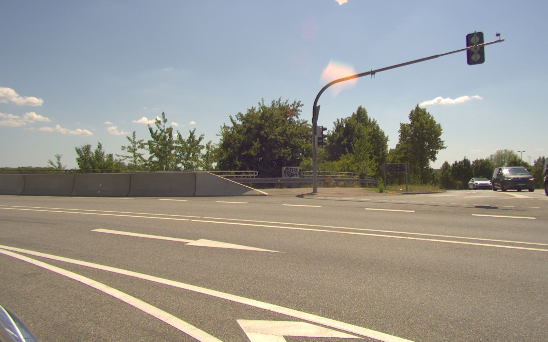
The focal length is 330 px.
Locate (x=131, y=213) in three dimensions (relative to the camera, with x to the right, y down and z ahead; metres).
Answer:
(-4.55, 1.31, 10.52)

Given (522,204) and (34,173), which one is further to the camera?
(34,173)

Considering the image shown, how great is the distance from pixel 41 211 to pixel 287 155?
47.8 feet

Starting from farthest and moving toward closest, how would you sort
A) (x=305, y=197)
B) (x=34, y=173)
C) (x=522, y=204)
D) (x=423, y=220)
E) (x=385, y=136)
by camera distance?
(x=385, y=136)
(x=34, y=173)
(x=305, y=197)
(x=522, y=204)
(x=423, y=220)

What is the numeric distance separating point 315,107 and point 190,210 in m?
9.19

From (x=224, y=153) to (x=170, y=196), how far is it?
6830 millimetres

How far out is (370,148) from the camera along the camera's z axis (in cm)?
3310

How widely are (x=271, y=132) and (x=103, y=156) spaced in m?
12.5

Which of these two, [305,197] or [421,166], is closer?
[305,197]

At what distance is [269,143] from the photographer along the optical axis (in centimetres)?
2197

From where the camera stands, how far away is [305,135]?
24470mm

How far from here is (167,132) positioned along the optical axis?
21.0 m

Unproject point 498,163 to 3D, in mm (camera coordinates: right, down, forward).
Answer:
(51515, -1694, 75331)

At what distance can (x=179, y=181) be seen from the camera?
52.8 ft

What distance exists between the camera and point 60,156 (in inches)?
998

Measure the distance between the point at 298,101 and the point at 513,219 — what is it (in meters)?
19.9

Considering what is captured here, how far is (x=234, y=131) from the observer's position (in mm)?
25921

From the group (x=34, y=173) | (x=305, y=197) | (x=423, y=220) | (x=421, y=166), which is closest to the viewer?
(x=423, y=220)

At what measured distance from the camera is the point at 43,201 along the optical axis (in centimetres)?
1529

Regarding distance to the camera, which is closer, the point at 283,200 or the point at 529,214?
the point at 529,214

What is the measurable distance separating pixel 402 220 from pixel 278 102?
1991cm

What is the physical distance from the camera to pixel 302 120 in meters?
26.0

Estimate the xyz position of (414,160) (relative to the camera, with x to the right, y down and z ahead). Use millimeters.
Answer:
(15089, -1065, 35051)
